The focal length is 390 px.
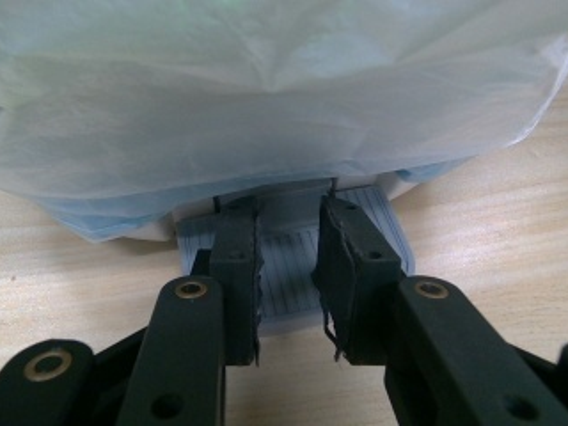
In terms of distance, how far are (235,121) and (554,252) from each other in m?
0.12

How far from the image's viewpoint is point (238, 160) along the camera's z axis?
0.291ft

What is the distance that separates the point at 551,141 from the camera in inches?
6.62

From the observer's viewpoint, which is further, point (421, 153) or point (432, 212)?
point (432, 212)

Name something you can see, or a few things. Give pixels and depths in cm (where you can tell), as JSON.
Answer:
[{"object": "ribbed pale-blue pedal", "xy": [288, 284], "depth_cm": 10.4}, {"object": "white plastic bag", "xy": [236, 98]}]

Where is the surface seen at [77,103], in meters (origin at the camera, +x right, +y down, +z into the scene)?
(-0.032, -0.017, 0.058)

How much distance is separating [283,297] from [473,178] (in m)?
0.10

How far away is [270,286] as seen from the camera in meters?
0.10

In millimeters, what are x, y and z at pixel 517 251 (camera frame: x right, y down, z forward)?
(78, 13, 135)

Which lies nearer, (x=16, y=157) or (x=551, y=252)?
(x=16, y=157)

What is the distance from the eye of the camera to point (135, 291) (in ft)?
0.39

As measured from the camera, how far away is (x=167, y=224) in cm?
10.4

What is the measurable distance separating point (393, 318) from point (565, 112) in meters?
0.16

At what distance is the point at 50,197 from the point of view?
3.32 inches

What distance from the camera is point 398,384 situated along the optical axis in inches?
2.76

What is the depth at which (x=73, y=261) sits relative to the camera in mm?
124

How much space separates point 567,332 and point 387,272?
8.2cm

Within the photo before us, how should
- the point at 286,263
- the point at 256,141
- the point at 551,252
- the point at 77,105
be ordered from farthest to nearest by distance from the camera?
the point at 551,252 > the point at 286,263 > the point at 256,141 > the point at 77,105
